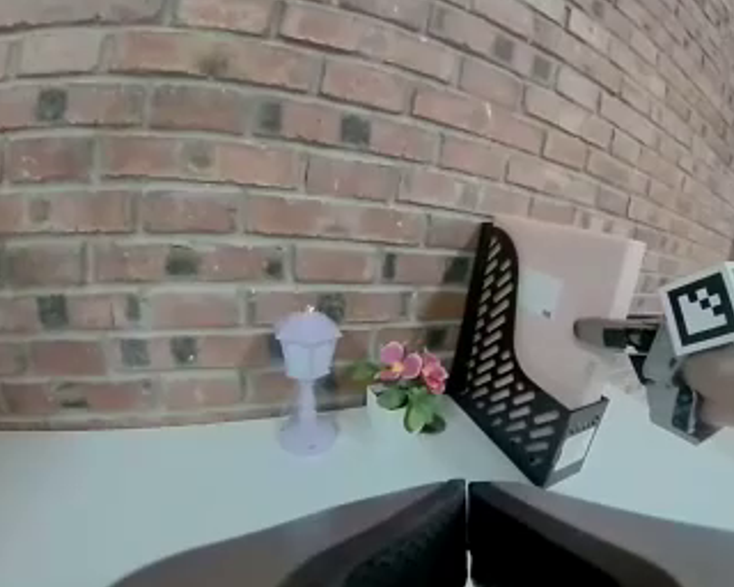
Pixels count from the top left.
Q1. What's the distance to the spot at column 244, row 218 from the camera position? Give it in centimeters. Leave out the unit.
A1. 42.4

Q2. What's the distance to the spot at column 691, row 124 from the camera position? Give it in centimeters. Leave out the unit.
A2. 60.2

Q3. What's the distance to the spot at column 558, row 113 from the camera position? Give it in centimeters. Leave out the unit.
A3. 49.6

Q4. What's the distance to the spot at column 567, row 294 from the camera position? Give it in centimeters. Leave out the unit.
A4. 36.7

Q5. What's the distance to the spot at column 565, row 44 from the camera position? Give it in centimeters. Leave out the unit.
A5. 45.6

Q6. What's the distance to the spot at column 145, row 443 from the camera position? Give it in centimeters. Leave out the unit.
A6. 42.6

